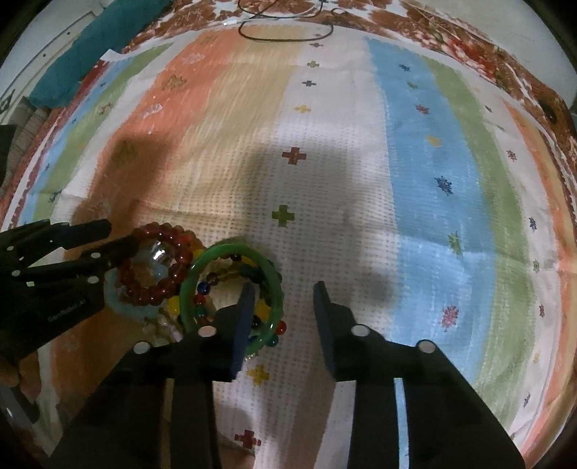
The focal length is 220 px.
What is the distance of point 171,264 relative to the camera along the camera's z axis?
5.88 inches

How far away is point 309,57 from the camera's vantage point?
235 millimetres

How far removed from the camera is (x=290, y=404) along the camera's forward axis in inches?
4.62

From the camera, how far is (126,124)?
8.00 inches

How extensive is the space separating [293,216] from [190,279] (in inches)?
3.34

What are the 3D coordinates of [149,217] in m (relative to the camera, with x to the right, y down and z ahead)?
(-0.118, -0.015, 0.164)

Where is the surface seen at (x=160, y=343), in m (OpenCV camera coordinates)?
(-0.094, 0.080, 0.131)

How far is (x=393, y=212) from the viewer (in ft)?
0.513

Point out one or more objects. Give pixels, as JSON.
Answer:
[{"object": "red bracelet", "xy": [157, 263]}, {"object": "green bangle", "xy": [215, 253]}]

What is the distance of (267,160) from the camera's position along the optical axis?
17.6 cm

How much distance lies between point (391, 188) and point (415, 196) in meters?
0.023

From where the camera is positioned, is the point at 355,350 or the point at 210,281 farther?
the point at 210,281

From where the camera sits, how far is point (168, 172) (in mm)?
178

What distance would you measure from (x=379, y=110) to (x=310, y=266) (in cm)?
18.1

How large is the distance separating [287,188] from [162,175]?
0.117 meters

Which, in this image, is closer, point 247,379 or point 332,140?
point 247,379

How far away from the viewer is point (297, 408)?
0.379 ft

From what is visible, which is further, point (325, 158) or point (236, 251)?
point (325, 158)
